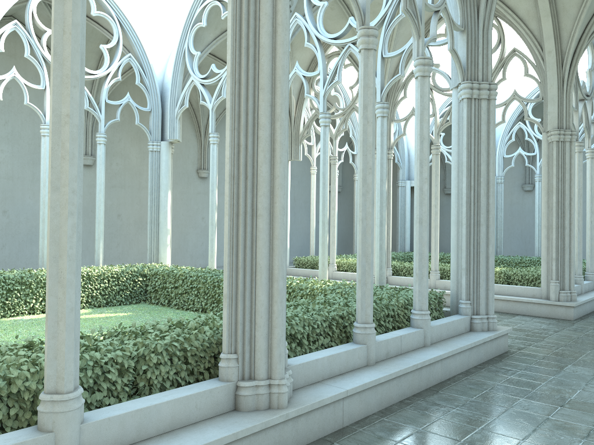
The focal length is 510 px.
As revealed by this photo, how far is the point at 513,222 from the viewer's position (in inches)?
956

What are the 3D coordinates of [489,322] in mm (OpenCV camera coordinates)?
(2863, 1485, 7636)

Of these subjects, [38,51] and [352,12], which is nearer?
[38,51]

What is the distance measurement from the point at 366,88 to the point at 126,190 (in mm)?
13393

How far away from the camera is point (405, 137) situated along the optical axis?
940 inches

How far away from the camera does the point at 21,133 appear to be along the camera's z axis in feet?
48.8

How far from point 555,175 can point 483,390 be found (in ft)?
22.6

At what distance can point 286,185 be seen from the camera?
4289mm

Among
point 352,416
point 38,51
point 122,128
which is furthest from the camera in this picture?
point 122,128

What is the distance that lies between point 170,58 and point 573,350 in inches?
475

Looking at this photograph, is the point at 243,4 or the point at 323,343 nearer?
the point at 243,4

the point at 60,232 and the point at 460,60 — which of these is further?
the point at 460,60

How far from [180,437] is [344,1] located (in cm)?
1198

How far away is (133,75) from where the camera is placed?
1756cm

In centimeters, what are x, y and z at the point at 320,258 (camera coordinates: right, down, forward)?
(45, 69, 979)

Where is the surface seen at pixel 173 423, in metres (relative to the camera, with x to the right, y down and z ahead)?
(-0.89, 1.45, 3.71)

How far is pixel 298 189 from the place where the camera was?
2390cm

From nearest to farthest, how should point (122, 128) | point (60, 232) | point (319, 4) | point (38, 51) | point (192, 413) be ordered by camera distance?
point (60, 232)
point (192, 413)
point (319, 4)
point (38, 51)
point (122, 128)

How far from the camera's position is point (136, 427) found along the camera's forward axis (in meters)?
3.49

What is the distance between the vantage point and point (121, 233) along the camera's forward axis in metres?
17.2

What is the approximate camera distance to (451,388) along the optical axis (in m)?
5.97

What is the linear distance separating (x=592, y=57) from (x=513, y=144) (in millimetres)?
10762

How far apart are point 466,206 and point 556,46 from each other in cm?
577
